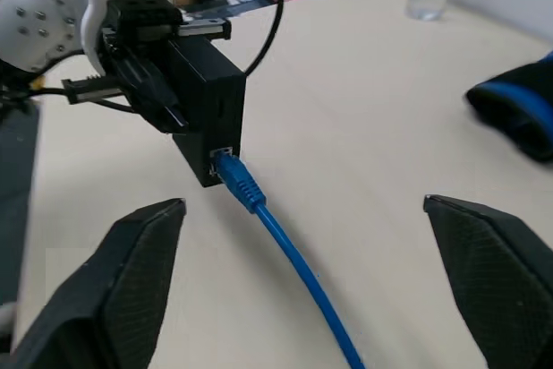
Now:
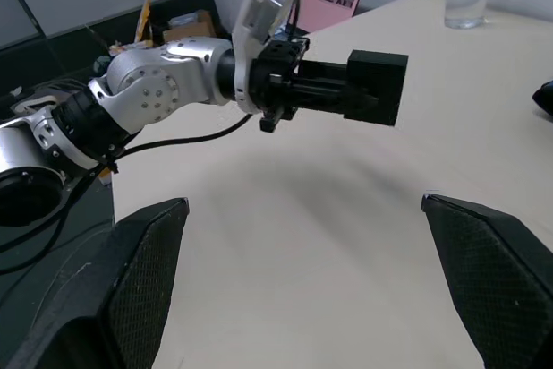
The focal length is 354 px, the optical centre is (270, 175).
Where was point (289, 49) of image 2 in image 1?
moved
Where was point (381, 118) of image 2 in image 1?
moved
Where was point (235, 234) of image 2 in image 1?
hidden
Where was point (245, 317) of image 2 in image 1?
hidden
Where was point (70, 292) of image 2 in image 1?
on the gripper
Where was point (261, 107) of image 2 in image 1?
moved
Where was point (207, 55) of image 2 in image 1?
moved
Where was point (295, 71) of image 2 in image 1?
moved
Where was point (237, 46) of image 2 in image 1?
moved
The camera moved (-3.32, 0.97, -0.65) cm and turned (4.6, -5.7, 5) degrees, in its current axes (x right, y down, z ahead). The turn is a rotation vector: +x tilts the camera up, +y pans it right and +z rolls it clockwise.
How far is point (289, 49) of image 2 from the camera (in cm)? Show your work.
In image 1: it moved, so can't triangulate
Depth ~ 29.6 cm
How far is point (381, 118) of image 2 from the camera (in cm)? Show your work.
In image 1: it moved, so can't triangulate
Depth ~ 27.7 cm
